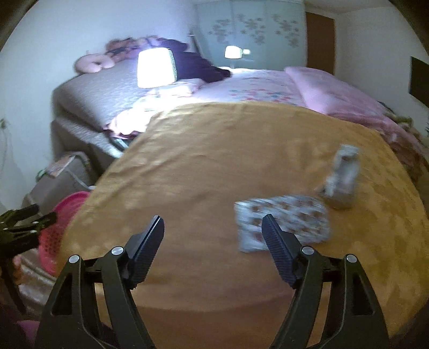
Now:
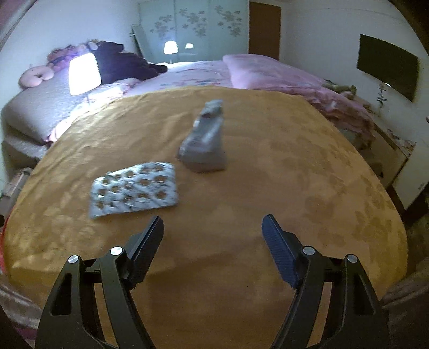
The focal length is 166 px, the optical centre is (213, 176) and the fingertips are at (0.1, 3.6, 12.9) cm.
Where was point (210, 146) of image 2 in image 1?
[351, 189]
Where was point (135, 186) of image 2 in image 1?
[295, 220]
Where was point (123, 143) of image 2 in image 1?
[252, 163]
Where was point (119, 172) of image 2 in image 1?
[269, 201]
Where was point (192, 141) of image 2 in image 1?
[337, 181]
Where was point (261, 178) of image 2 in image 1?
[373, 218]
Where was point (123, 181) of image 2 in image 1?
[280, 212]
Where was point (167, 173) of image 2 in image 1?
[320, 209]
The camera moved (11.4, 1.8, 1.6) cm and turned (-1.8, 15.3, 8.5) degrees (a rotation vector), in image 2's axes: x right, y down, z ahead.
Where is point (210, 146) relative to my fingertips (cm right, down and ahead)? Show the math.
Match in image 1: (351, 189)
Lens distortion: too large to triangulate
Depth by eye: about 15.4 cm
Right of the camera = (x - centre x) * depth / focal length = (210 - 213) * 15.4 / 166 = -0.3 cm
Down from the camera = (y - centre y) * depth / focal length = (146 - 176) * 15.4 / 166 = -2.8 cm
From the fingertips = (right, down, depth) - fingertips = (-0.3, -2.8, 15.4) - (0.1, 3.6, 12.9) = (-0.4, -6.4, 2.5) cm
Between the fingers? no
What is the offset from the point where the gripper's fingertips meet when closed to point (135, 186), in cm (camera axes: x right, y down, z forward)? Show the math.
Match in image 1: (295, 220)
Lens distortion: too large to triangulate
Depth by eye: about 13.9 cm
Right of the camera: about -7.1 cm
Down from the camera: about 0.9 cm
From the fingertips = (right, down, depth) - fingertips = (-7.1, 0.9, 13.9) - (0.1, 3.6, 12.9) = (-7.2, -2.7, 1.0) cm
Between the fingers? no
